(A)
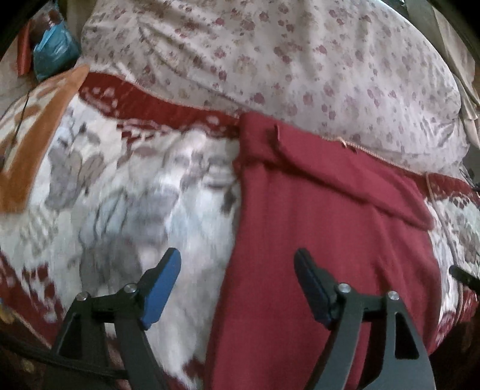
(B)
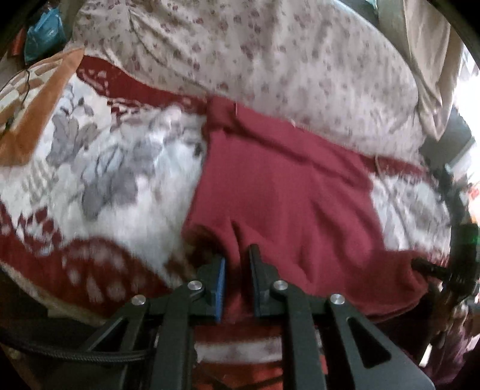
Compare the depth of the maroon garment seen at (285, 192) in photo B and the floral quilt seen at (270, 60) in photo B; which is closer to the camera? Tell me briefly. The maroon garment is closest.
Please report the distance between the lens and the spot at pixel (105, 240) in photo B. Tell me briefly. Looks like 14.9 cm.
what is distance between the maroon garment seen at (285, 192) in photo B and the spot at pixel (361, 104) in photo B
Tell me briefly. approx 56.0 cm
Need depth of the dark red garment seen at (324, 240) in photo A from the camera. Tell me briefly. That's 17.5 cm.
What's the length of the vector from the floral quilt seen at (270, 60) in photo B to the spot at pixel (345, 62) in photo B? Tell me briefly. Roughly 28.4 cm.
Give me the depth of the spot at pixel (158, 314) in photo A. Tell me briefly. Its depth is about 7.0 cm.
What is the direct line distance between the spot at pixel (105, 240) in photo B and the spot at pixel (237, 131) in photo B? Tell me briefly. That's roughly 26.3 cm.
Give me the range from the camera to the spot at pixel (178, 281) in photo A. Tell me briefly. Maybe 14.3 cm.
